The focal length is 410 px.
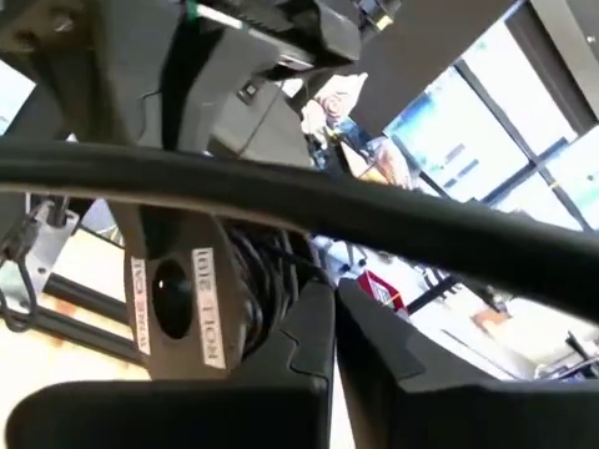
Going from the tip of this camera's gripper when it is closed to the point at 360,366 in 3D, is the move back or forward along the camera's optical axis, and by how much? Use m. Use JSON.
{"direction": "back", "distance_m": 0.033}

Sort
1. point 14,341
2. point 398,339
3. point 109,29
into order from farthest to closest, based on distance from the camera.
point 14,341
point 109,29
point 398,339

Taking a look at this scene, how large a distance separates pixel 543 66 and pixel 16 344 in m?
3.946

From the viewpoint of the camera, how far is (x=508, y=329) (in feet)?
13.584

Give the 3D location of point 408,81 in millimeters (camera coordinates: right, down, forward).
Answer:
(867, -1134, 3193)

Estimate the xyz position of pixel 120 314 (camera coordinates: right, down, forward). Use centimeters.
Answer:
(-24.8, 12.5, 55.2)

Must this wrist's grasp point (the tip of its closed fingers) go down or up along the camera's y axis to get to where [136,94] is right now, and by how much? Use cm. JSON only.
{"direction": "up", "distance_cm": 5.3}

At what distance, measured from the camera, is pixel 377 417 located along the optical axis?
66mm

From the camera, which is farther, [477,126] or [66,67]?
[477,126]

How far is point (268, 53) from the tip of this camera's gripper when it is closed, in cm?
8.4

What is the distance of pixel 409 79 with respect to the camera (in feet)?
10.435

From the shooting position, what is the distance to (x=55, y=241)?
1.789 feet

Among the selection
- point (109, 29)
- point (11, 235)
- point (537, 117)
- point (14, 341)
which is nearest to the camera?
point (109, 29)

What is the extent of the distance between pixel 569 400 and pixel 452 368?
27mm

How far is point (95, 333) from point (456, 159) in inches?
149.27

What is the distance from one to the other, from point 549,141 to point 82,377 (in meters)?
4.271

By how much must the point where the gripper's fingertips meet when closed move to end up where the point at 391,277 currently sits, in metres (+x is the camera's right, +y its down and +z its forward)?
(0.836, 0.470, 3.604)

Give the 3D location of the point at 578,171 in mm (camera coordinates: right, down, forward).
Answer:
(2697, -512, 3877)

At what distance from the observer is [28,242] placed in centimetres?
45.1

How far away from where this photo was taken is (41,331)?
47.3 cm

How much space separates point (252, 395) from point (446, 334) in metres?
4.049

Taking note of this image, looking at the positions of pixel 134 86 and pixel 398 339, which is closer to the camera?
pixel 398 339

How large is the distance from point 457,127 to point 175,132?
3.885m

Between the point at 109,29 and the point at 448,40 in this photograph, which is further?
the point at 448,40

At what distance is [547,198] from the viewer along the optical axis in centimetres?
405.6

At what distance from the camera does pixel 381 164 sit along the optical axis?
7.615ft

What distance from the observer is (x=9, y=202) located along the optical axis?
37.2 centimetres
